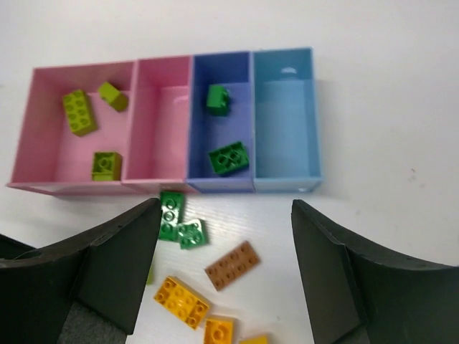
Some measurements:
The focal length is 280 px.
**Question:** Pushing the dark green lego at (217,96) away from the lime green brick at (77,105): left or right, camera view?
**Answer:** right

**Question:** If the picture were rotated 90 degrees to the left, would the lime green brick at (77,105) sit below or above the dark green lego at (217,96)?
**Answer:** below

